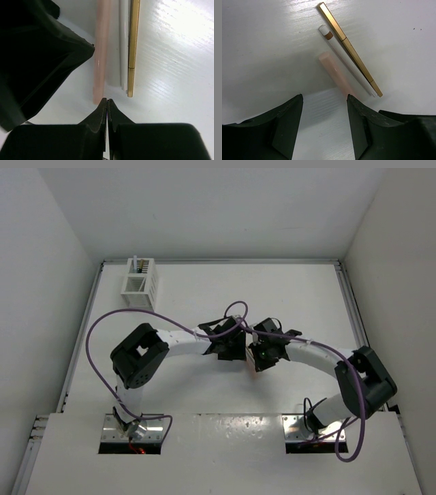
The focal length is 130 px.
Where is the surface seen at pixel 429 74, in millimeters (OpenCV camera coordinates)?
(180, -10, 234)

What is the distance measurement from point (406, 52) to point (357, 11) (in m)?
0.103

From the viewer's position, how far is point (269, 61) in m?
0.121

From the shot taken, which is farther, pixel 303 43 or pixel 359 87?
pixel 359 87

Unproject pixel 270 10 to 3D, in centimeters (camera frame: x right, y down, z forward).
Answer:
(-4.8, -5.6, 10.5)

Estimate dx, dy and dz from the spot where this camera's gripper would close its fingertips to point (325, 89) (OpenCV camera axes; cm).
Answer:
(0.1, -0.7, 0.9)

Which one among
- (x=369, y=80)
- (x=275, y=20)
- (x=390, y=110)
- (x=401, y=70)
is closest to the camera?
(x=275, y=20)

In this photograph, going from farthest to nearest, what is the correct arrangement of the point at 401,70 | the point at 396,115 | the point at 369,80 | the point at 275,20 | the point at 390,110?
1. the point at 390,110
2. the point at 401,70
3. the point at 369,80
4. the point at 396,115
5. the point at 275,20

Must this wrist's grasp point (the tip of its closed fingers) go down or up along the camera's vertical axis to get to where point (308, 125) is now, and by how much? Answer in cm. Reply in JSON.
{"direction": "down", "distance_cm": 4.2}

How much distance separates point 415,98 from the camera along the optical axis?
9.81 inches

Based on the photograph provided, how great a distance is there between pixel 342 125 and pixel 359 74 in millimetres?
85

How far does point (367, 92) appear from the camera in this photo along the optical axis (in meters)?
0.189

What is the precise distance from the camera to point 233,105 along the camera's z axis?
124 mm

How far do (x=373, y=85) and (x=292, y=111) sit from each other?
0.386 feet

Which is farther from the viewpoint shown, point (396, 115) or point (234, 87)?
point (396, 115)

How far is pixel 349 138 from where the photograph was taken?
0.722ft

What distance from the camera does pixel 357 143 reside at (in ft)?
0.317

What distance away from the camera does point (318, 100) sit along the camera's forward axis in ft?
0.530

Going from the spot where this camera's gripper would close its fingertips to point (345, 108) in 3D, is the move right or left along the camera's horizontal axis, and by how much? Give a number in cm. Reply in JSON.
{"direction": "right", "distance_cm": 2.8}

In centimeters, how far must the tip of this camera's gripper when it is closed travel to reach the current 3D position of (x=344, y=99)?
3.9

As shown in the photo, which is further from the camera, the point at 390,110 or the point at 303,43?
the point at 390,110

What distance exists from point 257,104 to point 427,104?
12.63 inches

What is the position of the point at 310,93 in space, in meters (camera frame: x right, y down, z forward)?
(-0.023, 0.016, 0.153)

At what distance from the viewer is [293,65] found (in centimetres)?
13.2

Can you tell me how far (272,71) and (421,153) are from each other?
0.124 meters

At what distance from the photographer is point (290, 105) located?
0.354 ft

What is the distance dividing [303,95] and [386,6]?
0.136 metres
